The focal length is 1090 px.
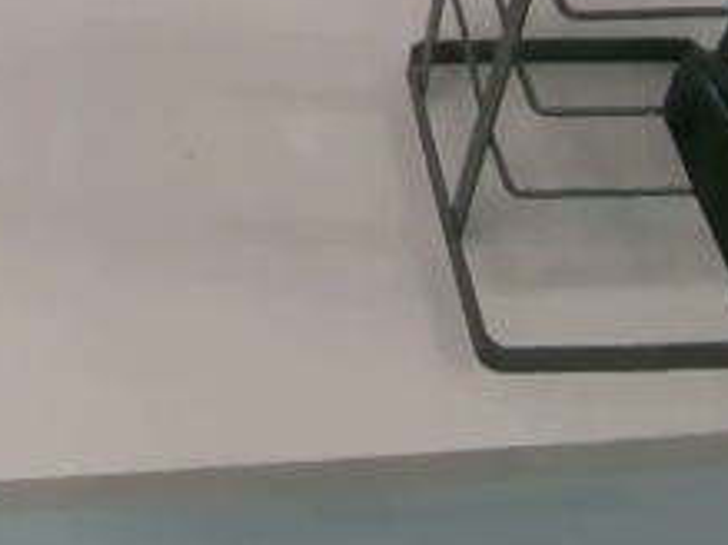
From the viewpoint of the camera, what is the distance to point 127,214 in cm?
36.3

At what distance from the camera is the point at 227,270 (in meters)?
0.353

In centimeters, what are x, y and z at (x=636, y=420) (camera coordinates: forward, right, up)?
(33.6, 7.6, -4.2)

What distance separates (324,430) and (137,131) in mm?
138

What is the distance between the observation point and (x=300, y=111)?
15.99 inches

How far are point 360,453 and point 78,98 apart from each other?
176 millimetres

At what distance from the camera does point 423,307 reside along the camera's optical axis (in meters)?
0.353

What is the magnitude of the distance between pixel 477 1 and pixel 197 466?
0.805ft

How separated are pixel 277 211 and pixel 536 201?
8.9cm

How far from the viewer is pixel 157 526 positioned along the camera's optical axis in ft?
1.129

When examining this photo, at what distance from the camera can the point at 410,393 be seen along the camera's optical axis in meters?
0.332

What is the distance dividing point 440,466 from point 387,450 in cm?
1.6

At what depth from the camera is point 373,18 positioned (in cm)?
44.8

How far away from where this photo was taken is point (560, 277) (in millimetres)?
364

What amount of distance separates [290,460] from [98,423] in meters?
0.056

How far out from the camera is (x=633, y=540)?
0.409 metres

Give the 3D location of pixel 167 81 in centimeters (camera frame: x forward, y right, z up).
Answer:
(41.0, -7.6, 7.3)

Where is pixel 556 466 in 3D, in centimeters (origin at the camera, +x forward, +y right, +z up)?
(33.3, 5.3, -5.5)
